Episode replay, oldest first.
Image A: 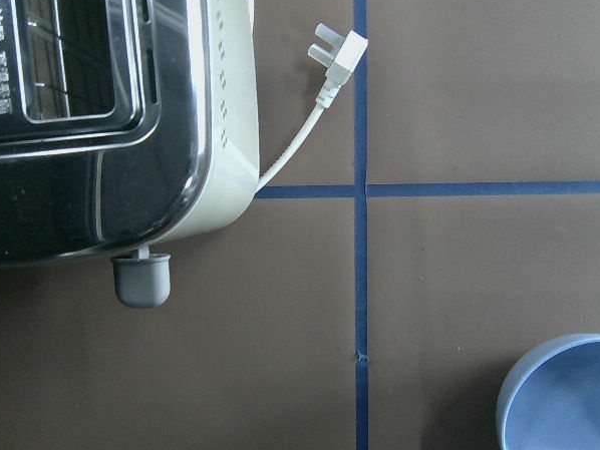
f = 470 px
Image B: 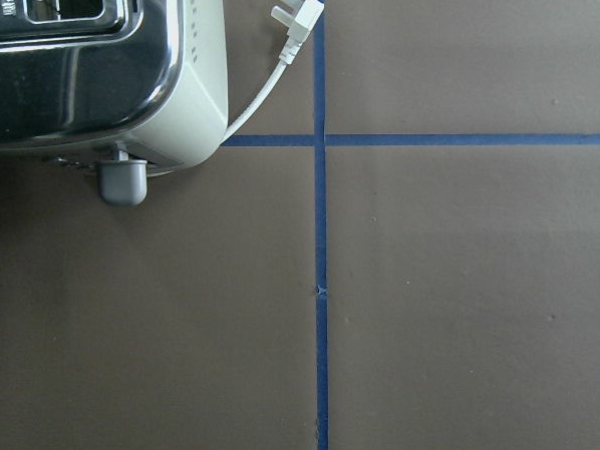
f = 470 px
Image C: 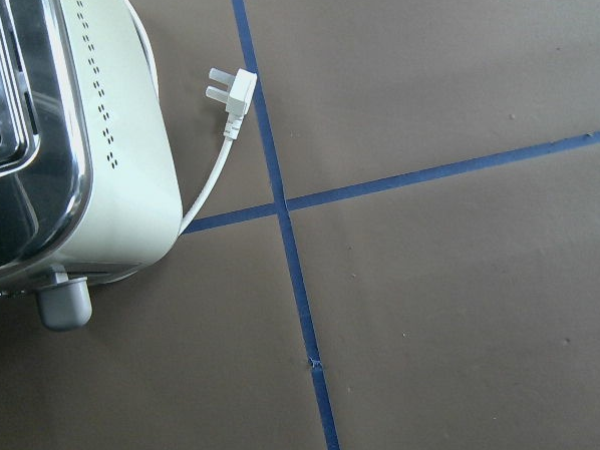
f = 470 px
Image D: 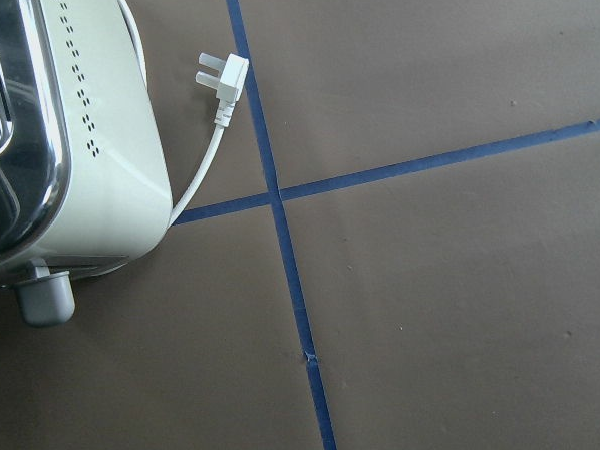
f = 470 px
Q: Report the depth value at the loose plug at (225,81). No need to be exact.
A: About 35 centimeters
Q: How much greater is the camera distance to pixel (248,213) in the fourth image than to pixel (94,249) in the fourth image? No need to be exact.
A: About 12 centimeters
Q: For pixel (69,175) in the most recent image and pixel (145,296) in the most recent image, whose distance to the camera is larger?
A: Pixel (145,296) in the most recent image
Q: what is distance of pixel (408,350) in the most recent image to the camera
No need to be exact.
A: About 37 centimeters
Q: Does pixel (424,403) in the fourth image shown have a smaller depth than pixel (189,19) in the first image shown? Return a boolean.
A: False
